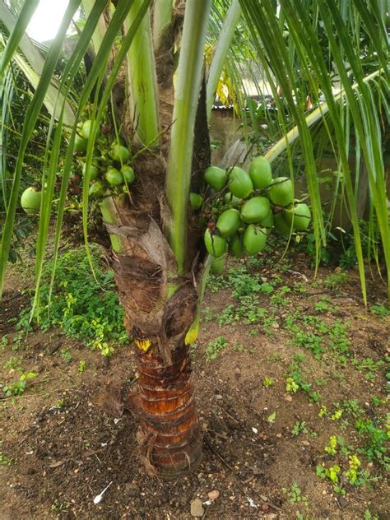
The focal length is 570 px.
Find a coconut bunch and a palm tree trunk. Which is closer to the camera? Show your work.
Coconut bunch: at (248, 210), depth ≈ 281.6 cm
Palm tree trunk: at (157, 320), depth ≈ 345.8 cm
Depths: 281.6 < 345.8
Answer: coconut bunch
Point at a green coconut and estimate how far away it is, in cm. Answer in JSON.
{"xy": [260, 173], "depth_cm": 293.7}
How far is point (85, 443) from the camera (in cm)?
450.2
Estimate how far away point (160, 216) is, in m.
3.21
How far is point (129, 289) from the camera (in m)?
3.46
